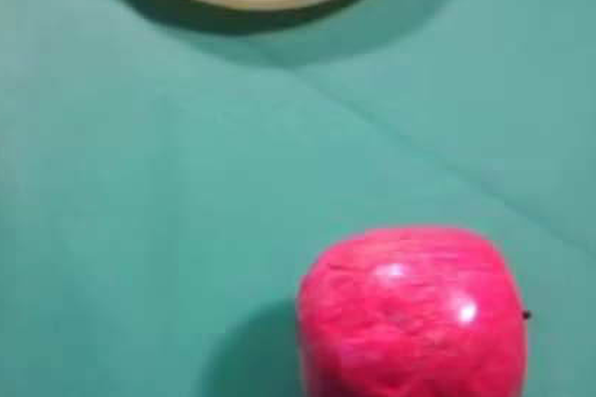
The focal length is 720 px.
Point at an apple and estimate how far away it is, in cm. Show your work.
Position in the image: (410, 316)
Opposite edges: (298, 337), (525, 337)
Size in pixels = 525 − 298 = 227 px
Physical size ≈ 6.7 cm
Distance = focal length × physical size / size in pixels = 720 × 6.7 / 227 = 21.3 cm
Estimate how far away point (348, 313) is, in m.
0.216
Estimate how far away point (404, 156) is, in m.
0.307
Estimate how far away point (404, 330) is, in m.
0.208
